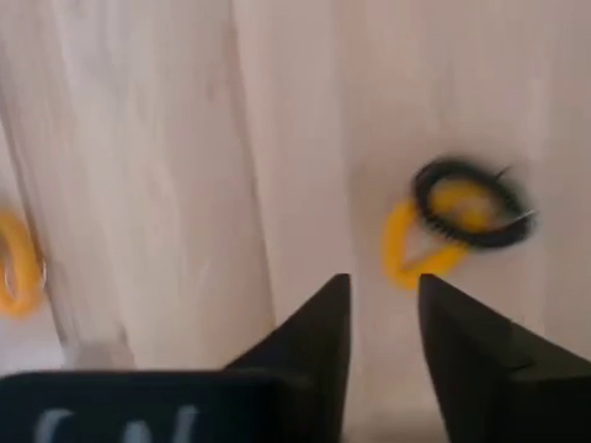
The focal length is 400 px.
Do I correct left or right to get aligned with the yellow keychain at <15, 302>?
left
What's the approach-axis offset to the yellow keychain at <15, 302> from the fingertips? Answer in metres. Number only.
0.107
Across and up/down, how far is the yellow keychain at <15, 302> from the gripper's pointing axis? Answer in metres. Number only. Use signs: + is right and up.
[-0.209, -0.067]
